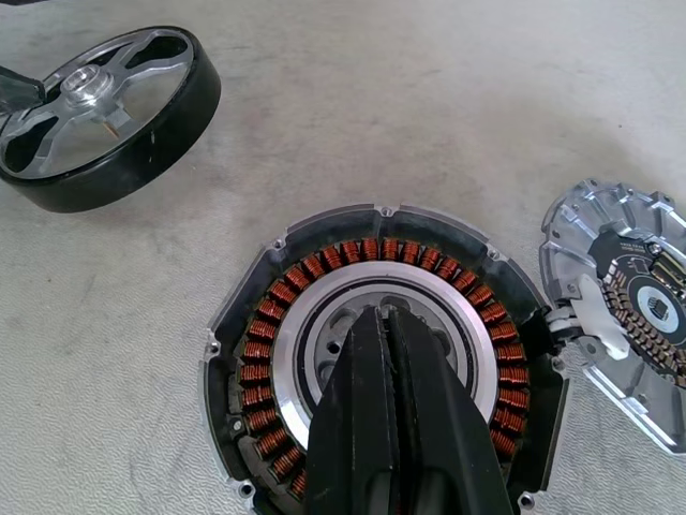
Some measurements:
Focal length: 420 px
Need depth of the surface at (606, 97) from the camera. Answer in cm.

20 centimeters.

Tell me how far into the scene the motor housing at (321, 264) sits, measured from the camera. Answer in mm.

Roughly 116 millimeters.

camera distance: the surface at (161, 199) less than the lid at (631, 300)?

No.

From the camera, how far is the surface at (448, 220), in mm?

It's roughly 129 millimeters from the lens.

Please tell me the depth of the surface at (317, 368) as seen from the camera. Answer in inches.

Somewhere near 4 inches.

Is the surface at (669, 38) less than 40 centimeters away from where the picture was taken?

Yes.

